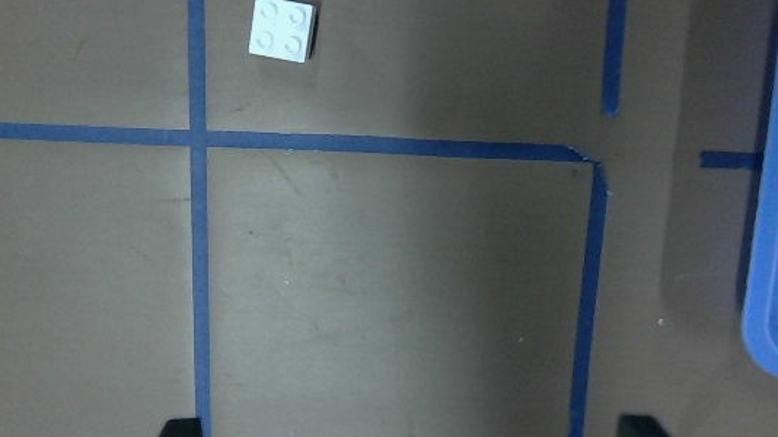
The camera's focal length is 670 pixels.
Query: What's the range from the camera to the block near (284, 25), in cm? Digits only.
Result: 36.0
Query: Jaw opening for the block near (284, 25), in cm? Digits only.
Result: 3.3
